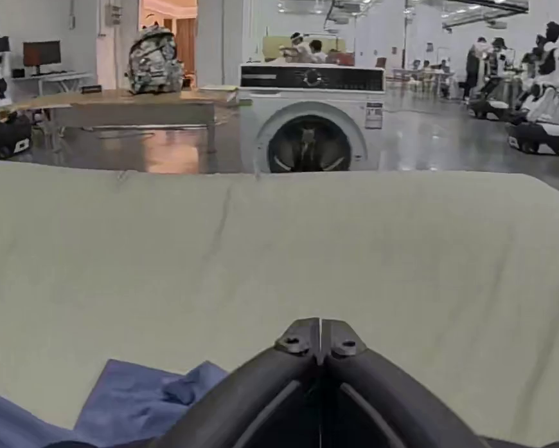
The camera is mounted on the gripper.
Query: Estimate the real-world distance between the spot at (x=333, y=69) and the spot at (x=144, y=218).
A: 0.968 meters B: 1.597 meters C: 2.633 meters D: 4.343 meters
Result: A
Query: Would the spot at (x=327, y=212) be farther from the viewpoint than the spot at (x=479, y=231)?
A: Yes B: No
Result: A
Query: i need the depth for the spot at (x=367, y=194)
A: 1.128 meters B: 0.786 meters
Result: B
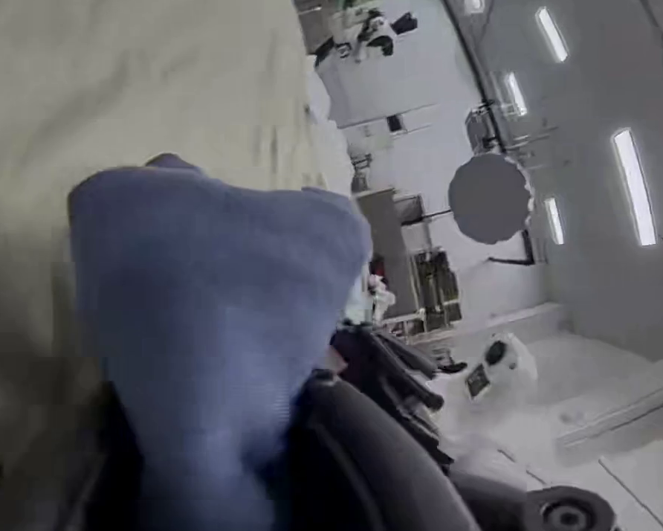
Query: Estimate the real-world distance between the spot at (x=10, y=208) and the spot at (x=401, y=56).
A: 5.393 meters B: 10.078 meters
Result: A
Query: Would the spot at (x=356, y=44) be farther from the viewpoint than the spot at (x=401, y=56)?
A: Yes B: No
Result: B
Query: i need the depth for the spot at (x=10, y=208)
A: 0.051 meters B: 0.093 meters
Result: B
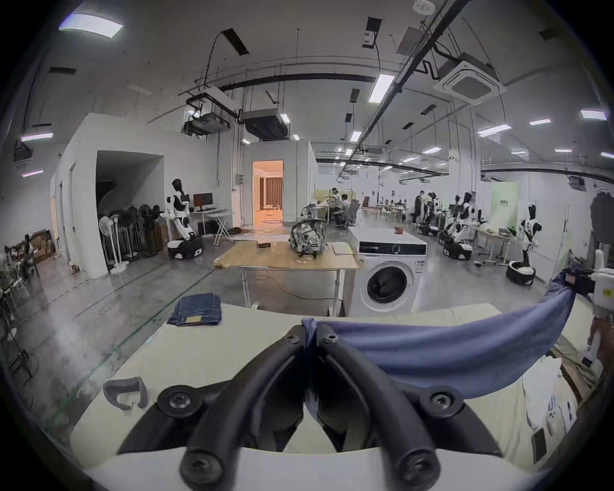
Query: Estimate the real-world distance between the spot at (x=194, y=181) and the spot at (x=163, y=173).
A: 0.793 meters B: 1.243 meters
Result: B
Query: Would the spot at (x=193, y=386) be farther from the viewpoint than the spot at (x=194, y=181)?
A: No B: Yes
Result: A
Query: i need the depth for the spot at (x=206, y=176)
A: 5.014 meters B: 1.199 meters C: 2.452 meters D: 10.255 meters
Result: A
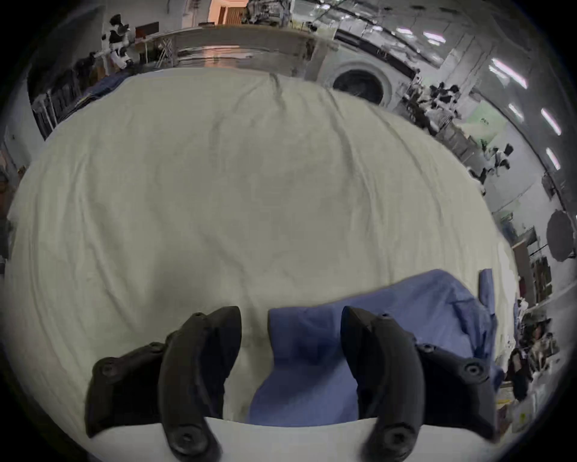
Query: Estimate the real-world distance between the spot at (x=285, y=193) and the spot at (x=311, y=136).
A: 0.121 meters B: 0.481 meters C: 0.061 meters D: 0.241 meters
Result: A
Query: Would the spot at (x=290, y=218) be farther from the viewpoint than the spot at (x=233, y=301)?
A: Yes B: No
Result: A
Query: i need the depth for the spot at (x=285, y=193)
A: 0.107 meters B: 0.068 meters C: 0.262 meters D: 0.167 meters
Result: D
